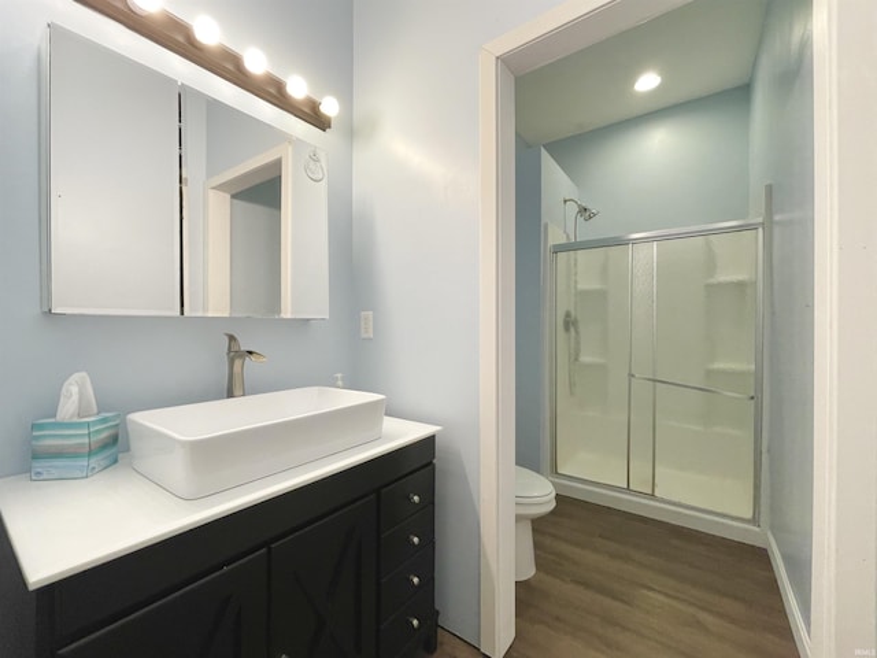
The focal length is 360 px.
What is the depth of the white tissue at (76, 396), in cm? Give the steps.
Endpoints: (76, 372), (76, 419)
True span ≈ 11.6 cm
Span in the image = 419 - 372 = 47 px
Distance = focal length × true span / span in the image = 360 × 11.6 / 47 = 88.9 cm
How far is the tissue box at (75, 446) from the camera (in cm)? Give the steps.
Endpoints: (30, 452), (119, 443)
True span ≈ 20.5 cm
Span in the image = √((119 - 30)² + (452 - 443)²) = 89 px
Distance = focal length × true span / span in the image = 360 × 20.5 / 89 = 82.9 cm
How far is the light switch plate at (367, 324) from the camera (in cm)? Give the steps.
Endpoints: (366, 310), (366, 339)
True span ≈ 12.8 cm
Span in the image = 339 - 310 = 29 px
Distance = focal length × true span / span in the image = 360 × 12.8 / 29 = 158.9 cm
